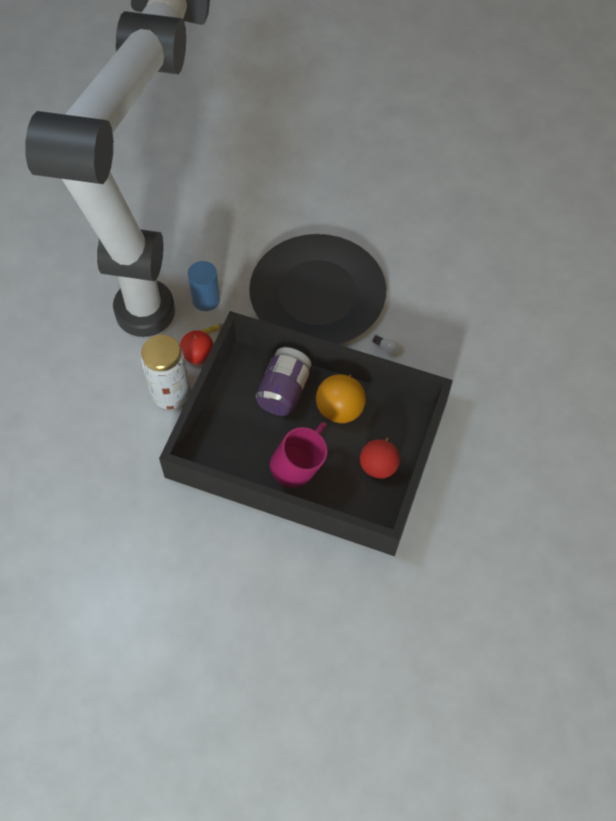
Tell me the distance between the jar at x=165, y=371 and the mug at x=301, y=454. A rough figure will do.
~26 centimetres

Tell me the distance between the spot at pixel x=26, y=318 and the cylinder at x=204, y=285. A rough figure will do.
~34 centimetres

Tell me the distance between the spot at pixel x=188, y=30 and the spot at pixel x=180, y=235. A rough figure will do.
~55 centimetres

